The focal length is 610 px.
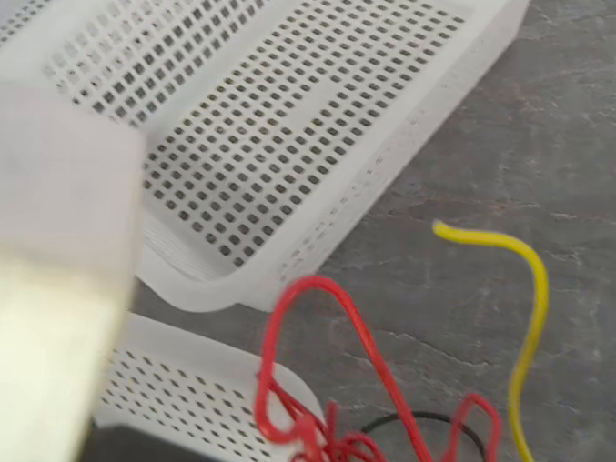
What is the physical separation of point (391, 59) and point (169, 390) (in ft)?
0.947

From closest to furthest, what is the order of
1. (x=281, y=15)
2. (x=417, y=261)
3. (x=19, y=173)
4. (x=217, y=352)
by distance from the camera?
(x=19, y=173) < (x=217, y=352) < (x=417, y=261) < (x=281, y=15)

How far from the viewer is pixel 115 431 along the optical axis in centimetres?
12.3

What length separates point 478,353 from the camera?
13.83 inches

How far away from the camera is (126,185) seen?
0.220ft

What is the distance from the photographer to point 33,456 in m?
0.063

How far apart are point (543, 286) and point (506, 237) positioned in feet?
0.132

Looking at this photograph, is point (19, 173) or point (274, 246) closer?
point (19, 173)

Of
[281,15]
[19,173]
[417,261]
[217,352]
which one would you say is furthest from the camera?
[281,15]

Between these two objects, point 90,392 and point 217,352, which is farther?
point 217,352

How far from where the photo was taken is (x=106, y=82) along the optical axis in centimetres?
46.8

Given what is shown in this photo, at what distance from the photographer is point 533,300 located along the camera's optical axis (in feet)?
1.173

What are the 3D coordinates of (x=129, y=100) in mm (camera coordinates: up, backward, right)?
(96, -488, -137)

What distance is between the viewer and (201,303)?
295 mm

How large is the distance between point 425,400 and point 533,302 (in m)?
0.085

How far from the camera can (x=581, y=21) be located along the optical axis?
0.450 meters

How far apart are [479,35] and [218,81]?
0.247 m

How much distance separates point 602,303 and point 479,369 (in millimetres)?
80

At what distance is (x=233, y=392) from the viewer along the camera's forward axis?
0.282 metres

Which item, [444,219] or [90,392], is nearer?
[90,392]

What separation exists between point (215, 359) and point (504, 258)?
19.5cm

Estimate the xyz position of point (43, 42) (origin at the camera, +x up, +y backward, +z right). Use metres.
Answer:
(0.122, -0.436, -0.182)

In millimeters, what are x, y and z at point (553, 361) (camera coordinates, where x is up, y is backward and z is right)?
(-69, -338, 140)
